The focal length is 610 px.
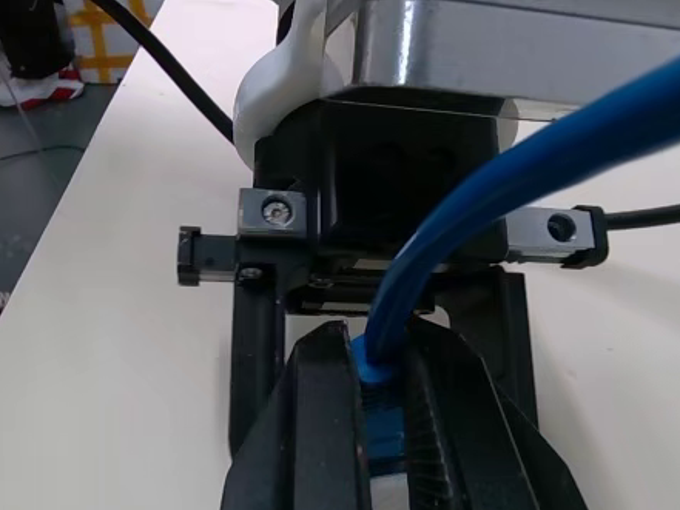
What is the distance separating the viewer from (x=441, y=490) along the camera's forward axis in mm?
63

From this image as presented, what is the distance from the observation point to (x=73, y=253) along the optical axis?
0.677 feet

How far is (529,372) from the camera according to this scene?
127mm

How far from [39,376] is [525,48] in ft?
0.51

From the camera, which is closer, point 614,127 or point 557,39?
point 614,127

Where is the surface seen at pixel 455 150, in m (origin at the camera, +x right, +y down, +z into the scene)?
(0.021, -0.019, 0.114)

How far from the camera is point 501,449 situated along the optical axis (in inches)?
2.58

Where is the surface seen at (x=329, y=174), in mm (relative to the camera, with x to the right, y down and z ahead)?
(-2, -15, 112)

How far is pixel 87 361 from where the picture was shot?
0.558ft

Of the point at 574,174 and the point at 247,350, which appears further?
the point at 247,350

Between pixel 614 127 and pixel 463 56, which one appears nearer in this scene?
pixel 614 127

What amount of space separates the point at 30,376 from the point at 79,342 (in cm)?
1.7

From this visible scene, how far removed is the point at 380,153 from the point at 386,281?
43 millimetres

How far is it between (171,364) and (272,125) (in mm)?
78

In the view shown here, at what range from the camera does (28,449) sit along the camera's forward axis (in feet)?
0.48

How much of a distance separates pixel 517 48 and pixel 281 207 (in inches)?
2.42

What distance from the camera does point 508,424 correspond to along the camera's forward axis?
0.226 ft

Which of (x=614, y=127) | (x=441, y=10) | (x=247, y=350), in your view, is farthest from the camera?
(x=247, y=350)

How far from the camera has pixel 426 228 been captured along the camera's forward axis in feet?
0.21

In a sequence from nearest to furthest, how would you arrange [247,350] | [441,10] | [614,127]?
[614,127] → [441,10] → [247,350]

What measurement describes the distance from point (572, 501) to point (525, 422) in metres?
0.01

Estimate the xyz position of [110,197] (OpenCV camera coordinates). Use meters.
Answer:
(-0.089, -0.022, 0.231)

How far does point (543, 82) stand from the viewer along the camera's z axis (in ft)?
0.24
